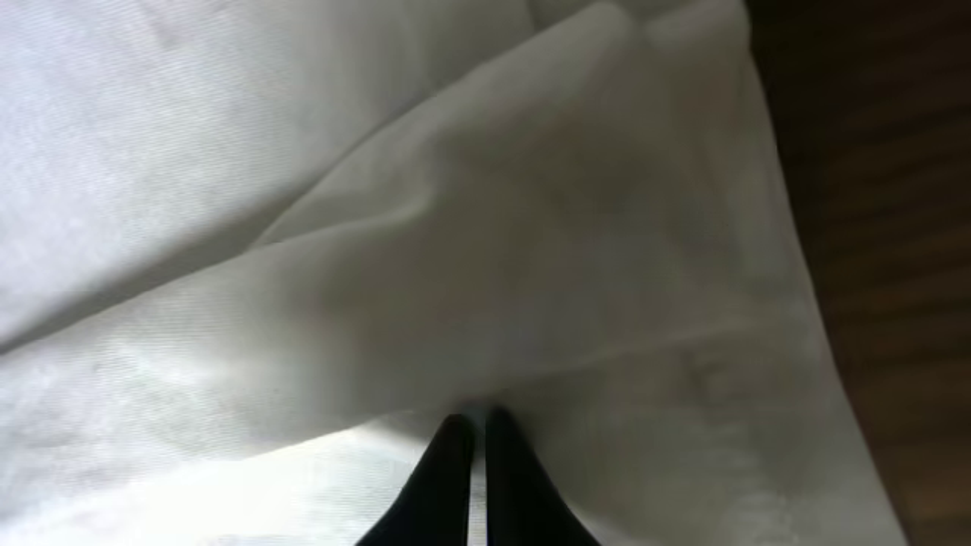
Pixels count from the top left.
Sideways distance, fingertips to the white cloth at (531, 258)? [centimetres] Leave out the unit. Positive means right. 0.9
How deep is the white cloth at (531, 258) relative to the fingertips, in the gripper's pointing direction? [centimetres] Leave out the unit. 0.6
In the picture from the camera on the wrist, what's the up/down difference between the white cloth at (531, 258) and the gripper's direction line? [centimetres] Leave out the unit. Use signs: + is down. -3.8
